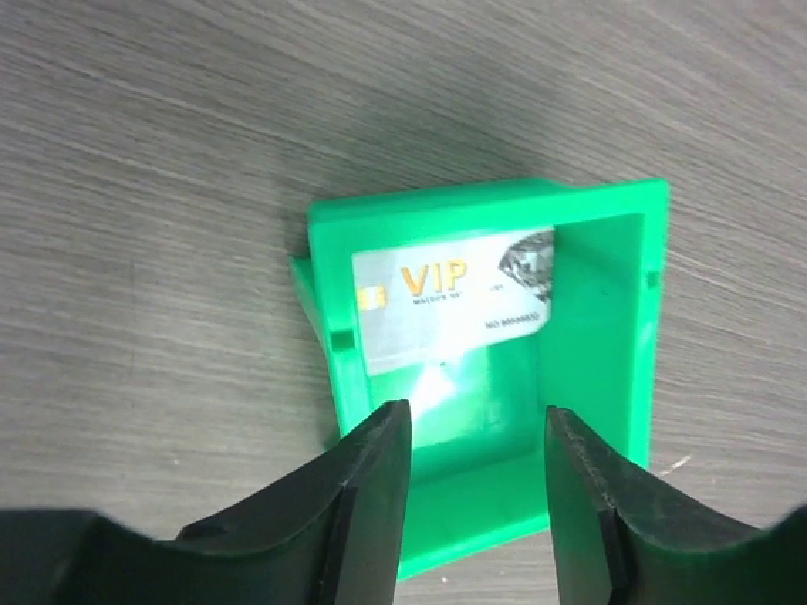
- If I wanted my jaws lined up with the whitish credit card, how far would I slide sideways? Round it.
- left 0.01 m
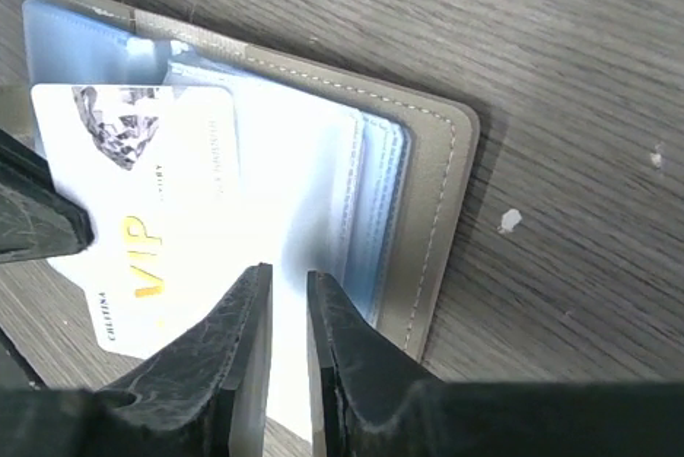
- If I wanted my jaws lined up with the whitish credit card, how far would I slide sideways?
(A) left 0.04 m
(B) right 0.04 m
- (A) left 0.04 m
